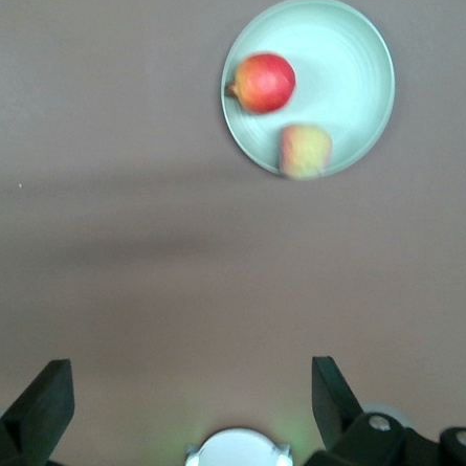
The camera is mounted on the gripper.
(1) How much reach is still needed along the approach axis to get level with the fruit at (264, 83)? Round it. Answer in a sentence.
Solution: The fingertips would come level with the fruit at (264, 83) after a forward move of 34 cm.
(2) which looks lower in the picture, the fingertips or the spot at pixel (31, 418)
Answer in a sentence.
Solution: In the picture, the spot at pixel (31, 418) appears lower than the fingertips.
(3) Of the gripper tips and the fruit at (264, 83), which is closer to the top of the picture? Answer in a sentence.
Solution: The fruit at (264, 83) is nearer the top of the picture than the gripper tips.
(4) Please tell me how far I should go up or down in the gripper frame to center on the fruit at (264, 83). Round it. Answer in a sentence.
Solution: The TCP, moving up or down in gripper coordinates to center on the fruit at (264, 83), needs to go 18 cm up.
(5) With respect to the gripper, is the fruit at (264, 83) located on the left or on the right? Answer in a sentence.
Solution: To center on the fruit at (264, 83), the arm must translate right.
